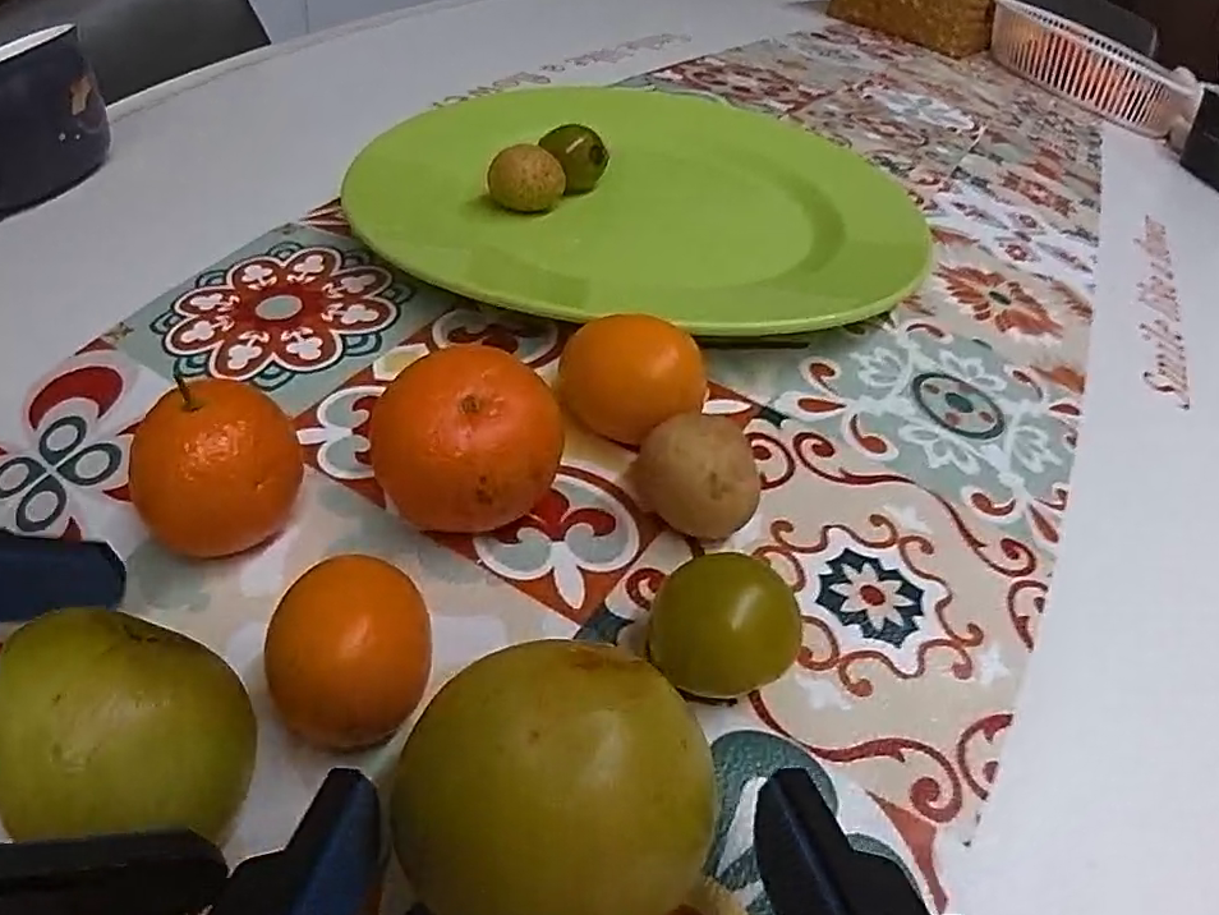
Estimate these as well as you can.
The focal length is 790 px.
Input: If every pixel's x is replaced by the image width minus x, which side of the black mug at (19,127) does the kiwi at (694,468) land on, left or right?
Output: left
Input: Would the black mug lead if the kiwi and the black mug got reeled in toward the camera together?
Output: no
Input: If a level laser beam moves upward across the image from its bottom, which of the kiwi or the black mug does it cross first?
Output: the kiwi
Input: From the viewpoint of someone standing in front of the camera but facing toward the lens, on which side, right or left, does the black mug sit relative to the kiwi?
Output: right
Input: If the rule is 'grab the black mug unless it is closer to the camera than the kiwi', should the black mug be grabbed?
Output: yes
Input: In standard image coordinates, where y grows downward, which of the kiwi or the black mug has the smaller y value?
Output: the black mug
